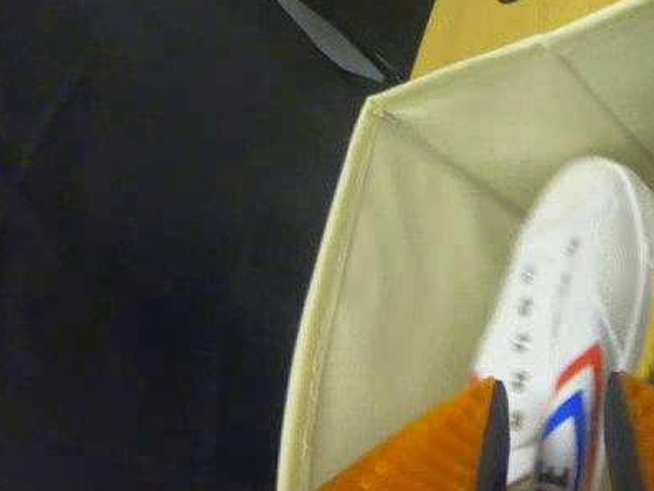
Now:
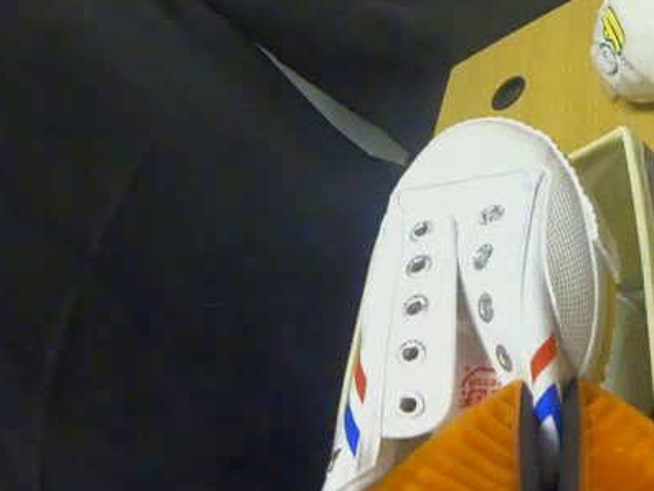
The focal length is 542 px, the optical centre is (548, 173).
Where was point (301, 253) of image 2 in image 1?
[261, 177]
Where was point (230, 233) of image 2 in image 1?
[181, 152]
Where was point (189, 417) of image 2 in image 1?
[128, 369]
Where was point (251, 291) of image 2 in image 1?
[202, 220]
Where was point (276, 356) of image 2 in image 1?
[228, 296]
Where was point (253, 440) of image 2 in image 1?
[201, 396]
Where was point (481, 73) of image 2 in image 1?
out of view
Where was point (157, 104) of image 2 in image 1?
[112, 4]
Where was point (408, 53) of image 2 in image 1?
out of view
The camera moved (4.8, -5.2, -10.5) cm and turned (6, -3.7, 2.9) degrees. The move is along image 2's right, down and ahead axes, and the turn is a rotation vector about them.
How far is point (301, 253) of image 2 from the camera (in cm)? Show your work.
In image 1: (261, 177)
Lens distortion: too large to triangulate
Depth by eye ≈ 84.3 cm
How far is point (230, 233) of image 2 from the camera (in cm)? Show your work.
In image 1: (181, 152)
Lens distortion: too large to triangulate
Depth by eye ≈ 74.9 cm
